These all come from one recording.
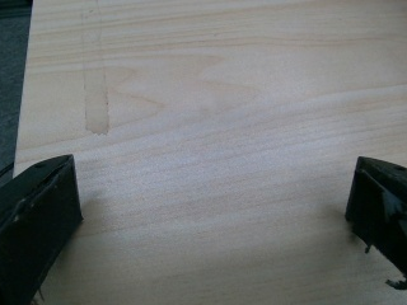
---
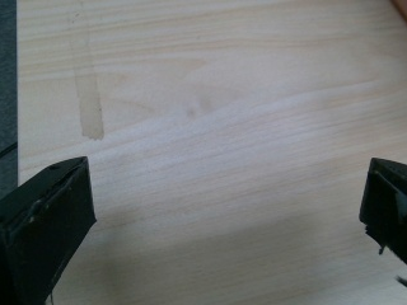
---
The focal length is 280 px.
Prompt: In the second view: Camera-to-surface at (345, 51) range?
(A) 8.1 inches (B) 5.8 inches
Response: B

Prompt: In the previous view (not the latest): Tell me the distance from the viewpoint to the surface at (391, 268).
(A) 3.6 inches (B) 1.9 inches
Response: A

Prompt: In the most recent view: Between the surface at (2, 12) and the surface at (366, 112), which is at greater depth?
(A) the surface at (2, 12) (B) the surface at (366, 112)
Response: A

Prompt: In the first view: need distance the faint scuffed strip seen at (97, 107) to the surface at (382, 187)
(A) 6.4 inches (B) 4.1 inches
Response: B

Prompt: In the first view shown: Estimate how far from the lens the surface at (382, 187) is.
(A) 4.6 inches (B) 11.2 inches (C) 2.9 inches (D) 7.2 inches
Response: C

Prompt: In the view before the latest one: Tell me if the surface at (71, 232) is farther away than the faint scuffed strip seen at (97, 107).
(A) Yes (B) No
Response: B

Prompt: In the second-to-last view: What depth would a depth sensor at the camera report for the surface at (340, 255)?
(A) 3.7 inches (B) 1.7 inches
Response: A

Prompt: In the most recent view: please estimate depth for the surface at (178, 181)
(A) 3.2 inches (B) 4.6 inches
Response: B

